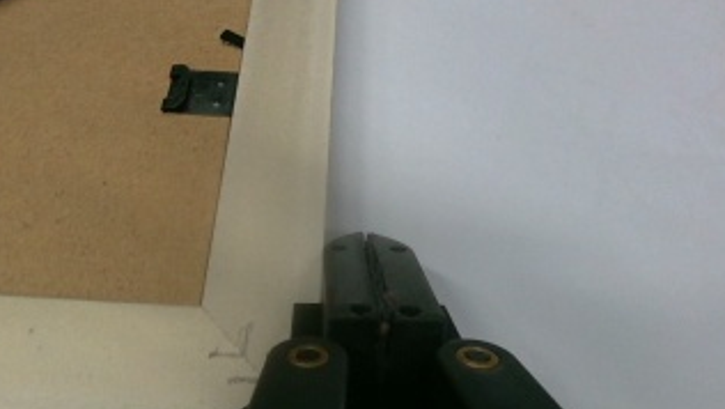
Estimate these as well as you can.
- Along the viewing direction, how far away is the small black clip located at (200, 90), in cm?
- 14.2 cm
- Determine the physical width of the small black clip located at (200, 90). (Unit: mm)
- 19 mm
